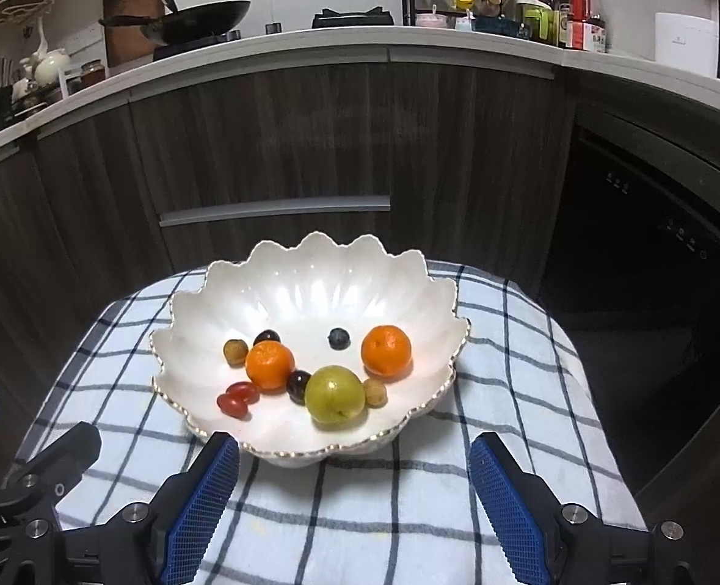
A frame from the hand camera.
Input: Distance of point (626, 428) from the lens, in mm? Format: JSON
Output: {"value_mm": 511}
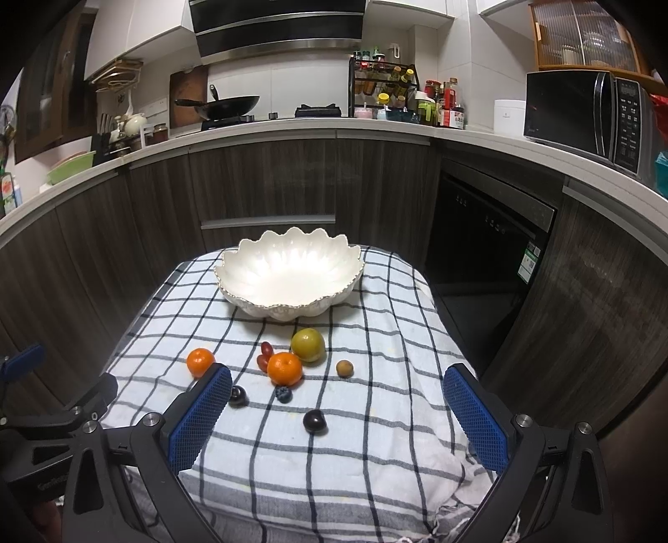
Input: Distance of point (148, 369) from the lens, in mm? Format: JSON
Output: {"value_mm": 314}
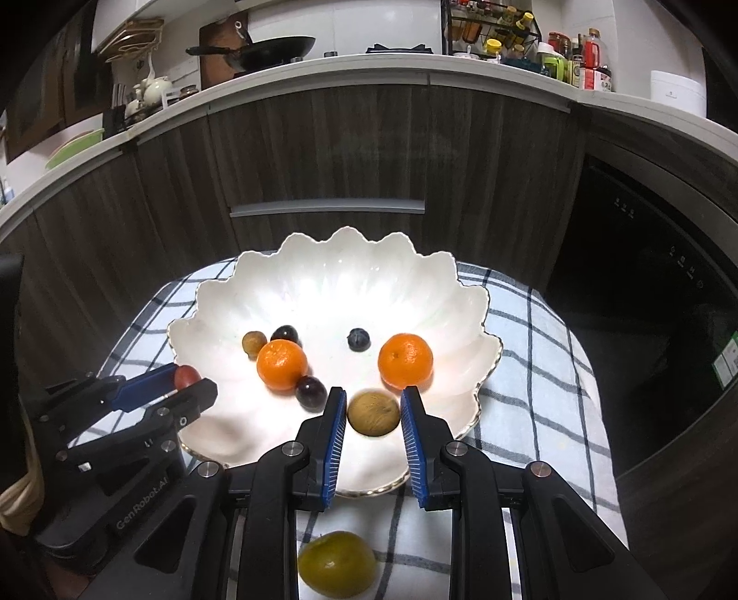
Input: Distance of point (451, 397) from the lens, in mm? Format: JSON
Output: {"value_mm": 198}
